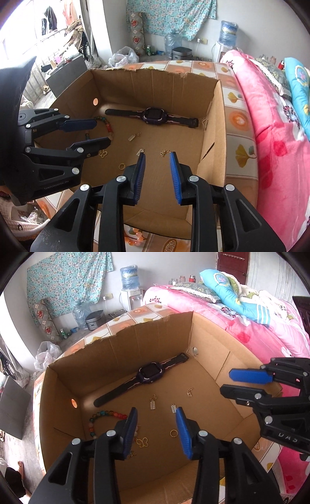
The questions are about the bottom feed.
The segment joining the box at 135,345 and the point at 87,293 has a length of 180.5 cm.
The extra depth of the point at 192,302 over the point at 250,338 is 14.2 cm.
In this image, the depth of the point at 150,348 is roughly 23.4 cm.
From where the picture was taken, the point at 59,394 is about 15.3 cm away.
